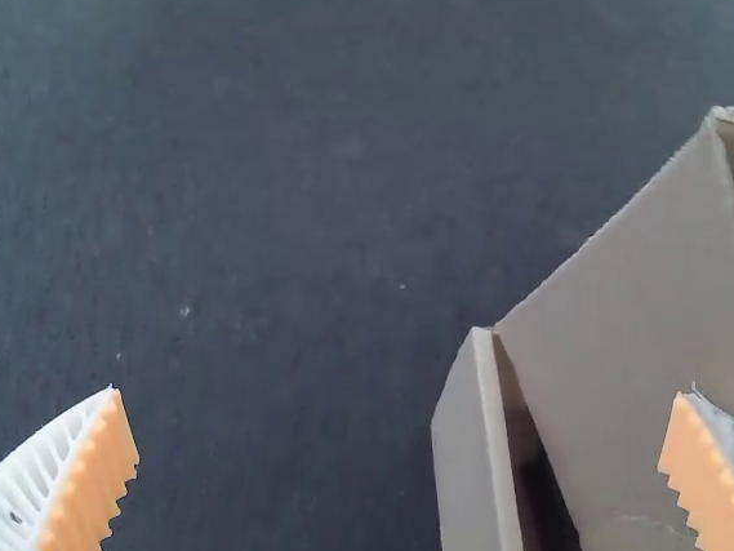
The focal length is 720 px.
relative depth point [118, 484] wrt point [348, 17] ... -291 millimetres
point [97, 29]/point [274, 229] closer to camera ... point [274, 229]
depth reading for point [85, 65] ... 374 millimetres
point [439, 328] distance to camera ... 302 millimetres
